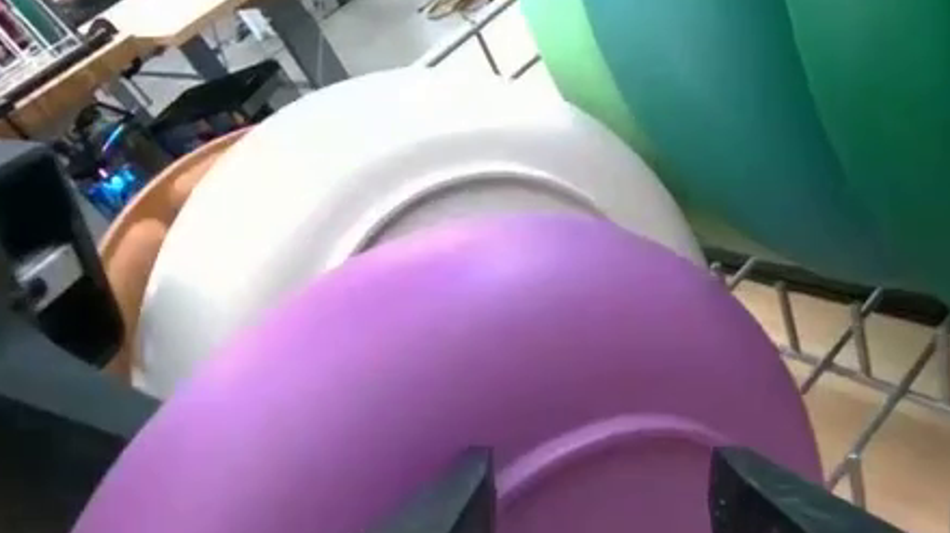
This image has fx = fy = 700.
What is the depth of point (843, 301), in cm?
35.5
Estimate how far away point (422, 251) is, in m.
0.12
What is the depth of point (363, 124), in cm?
19.2
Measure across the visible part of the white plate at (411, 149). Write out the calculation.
Real size ≈ 14.3 cm
Edges: (158, 262), (623, 146)
Apparent size = sqrt((623 - 158)^2 + (262 - 146)^2) = 479 px
